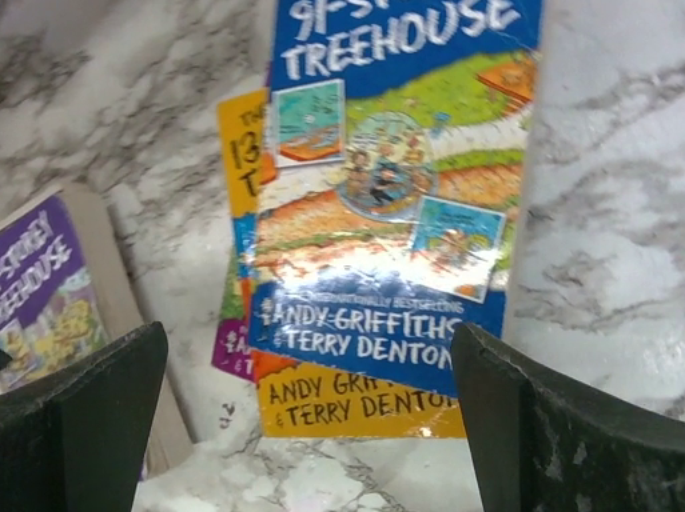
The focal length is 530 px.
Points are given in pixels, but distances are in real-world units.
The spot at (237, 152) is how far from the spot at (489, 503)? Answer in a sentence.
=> Going straight from the spot at (489, 503) to the spot at (237, 152) covers 9.3 inches.
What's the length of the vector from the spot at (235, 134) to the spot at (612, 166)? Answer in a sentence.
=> A straight line from the spot at (235, 134) to the spot at (612, 166) would be 8.1 inches long.
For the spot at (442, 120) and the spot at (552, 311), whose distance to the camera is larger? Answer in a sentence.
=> In this photo, of the spot at (442, 120) and the spot at (552, 311), the more distant one is the spot at (552, 311).
